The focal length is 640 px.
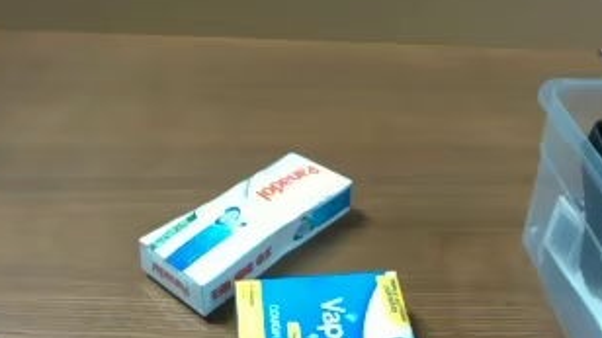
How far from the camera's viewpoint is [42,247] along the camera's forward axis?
0.365m

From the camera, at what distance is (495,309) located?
13.15 inches

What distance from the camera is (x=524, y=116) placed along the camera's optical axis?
19.88 inches

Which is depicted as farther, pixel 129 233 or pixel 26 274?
pixel 129 233

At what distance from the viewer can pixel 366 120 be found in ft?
1.622

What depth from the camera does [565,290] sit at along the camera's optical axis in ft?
1.033

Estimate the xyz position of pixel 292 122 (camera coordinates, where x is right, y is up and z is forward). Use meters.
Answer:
(-0.006, 0.036, 0.488)

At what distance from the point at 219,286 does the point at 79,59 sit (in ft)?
1.084

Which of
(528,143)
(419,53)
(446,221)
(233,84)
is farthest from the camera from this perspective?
(419,53)

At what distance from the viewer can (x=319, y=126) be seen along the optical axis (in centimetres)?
48.4

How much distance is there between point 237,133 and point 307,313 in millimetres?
212

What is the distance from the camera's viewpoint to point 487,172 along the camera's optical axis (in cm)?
43.8

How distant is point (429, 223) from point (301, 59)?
0.798 ft

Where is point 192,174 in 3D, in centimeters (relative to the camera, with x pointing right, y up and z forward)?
(-7.2, -0.4, 42.8)

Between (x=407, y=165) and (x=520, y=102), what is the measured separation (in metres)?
0.145

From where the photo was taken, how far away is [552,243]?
330 millimetres

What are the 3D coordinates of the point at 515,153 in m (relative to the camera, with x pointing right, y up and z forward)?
(0.157, 0.012, 0.460)

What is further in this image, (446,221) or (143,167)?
(143,167)

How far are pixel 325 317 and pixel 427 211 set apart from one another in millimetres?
139

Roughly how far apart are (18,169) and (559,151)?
337 millimetres

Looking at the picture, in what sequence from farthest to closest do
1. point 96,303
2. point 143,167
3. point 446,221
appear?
point 143,167
point 446,221
point 96,303

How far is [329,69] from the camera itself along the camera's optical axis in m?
0.565

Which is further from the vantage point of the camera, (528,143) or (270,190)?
(528,143)
